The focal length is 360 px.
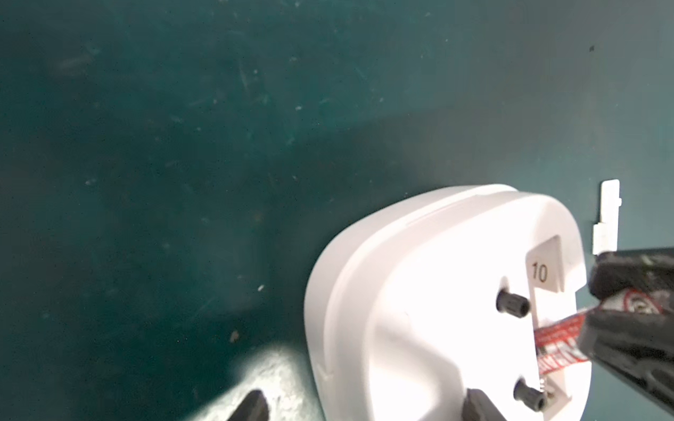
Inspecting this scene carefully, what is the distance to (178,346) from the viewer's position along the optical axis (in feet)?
0.31

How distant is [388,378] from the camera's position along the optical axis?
0.264 feet

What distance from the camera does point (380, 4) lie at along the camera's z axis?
0.11 meters

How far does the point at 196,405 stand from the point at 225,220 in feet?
0.15

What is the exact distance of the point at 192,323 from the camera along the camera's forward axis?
9.6cm

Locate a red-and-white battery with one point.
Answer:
(561, 344)

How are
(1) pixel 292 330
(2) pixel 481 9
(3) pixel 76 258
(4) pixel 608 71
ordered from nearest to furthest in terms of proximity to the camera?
(3) pixel 76 258
(1) pixel 292 330
(2) pixel 481 9
(4) pixel 608 71

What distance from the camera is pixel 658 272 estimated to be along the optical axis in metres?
0.09

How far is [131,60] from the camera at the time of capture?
0.09m

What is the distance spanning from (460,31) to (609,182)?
0.12m

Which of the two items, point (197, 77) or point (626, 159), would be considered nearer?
point (197, 77)

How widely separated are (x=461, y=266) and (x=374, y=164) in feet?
0.14

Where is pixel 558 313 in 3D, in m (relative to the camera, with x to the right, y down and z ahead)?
(0.071, 0.031, 0.108)

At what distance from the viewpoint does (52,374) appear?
0.08 m

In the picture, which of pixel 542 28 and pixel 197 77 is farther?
pixel 542 28

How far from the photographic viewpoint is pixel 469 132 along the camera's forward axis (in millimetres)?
134

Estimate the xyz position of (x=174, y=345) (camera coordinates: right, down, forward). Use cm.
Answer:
(-4.1, 3.2, 9.5)
